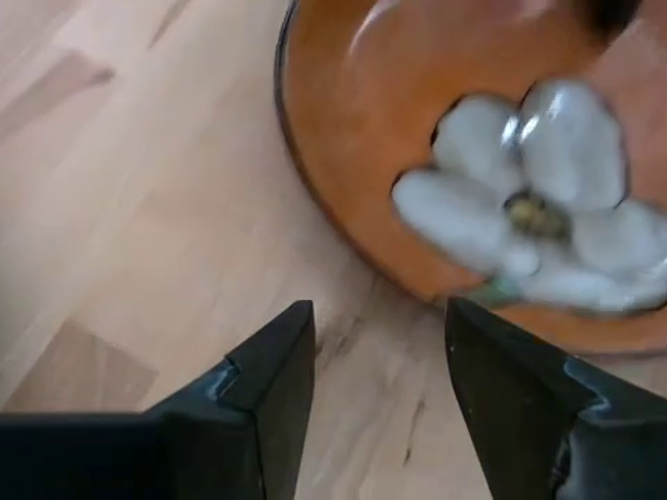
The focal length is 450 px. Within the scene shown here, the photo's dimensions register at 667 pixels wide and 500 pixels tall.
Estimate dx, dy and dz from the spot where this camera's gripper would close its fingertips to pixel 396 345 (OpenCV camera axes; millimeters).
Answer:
(16, 21, 74)

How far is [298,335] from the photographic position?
0.085 meters

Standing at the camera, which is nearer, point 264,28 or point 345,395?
point 345,395

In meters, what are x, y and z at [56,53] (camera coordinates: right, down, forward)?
(-0.131, -0.093, 0.210)

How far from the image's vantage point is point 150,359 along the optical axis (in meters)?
0.175

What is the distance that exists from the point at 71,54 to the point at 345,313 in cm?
17.7

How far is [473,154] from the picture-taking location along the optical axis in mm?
192

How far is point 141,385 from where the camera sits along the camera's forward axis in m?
0.172

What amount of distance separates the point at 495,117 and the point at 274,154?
0.326 feet

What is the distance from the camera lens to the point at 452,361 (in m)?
0.100

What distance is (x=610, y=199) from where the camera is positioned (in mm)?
188

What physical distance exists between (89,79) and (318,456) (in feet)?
0.639

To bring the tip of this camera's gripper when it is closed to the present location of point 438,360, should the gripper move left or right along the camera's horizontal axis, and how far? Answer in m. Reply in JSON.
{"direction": "right", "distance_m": 0.033}

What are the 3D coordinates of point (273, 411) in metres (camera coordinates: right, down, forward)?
(-0.009, 0.025, 0.070)

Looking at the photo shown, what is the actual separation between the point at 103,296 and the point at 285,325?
12.5 cm

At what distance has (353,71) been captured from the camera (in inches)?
7.89

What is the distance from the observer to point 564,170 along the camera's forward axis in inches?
7.44

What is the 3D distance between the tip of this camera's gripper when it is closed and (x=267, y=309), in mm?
83

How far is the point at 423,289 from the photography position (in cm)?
17.6

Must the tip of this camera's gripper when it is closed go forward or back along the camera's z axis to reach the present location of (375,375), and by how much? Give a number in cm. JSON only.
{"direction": "forward", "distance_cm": 7.0}

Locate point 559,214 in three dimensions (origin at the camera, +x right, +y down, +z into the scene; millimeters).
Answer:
(95, -15, 187)

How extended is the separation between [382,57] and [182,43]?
0.097 metres

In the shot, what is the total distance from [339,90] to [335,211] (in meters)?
0.057
